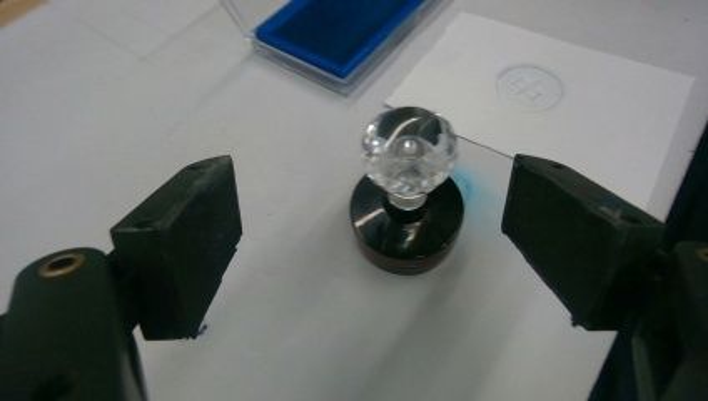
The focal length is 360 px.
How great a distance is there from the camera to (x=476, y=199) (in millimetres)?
191

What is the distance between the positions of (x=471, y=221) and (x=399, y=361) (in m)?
0.08

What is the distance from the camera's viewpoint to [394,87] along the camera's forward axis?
235mm

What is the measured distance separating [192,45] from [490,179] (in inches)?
9.49

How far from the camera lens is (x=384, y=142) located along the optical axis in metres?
0.12

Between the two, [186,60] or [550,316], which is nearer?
[550,316]

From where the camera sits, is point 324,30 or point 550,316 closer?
point 550,316

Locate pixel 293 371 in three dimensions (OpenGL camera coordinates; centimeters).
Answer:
(-2.7, -7.5, -15.8)

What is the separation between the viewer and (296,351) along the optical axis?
0.16 m

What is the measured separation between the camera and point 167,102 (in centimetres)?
25.0

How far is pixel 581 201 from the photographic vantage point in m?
0.08

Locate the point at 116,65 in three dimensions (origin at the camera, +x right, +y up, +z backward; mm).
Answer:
(-184, 104, -277)

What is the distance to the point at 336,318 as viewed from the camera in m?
0.17

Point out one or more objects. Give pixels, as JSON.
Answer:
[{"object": "stamp", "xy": [408, 201]}]

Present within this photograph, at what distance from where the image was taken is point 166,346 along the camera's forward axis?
0.17 metres

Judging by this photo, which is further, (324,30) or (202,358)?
(324,30)

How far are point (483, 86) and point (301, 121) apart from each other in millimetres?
117

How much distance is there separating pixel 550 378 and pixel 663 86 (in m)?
0.19
